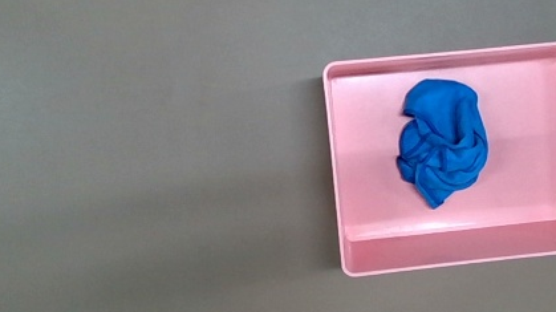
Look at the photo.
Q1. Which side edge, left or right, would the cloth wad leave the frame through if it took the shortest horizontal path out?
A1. right

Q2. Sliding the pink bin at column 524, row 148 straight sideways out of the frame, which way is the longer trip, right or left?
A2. left

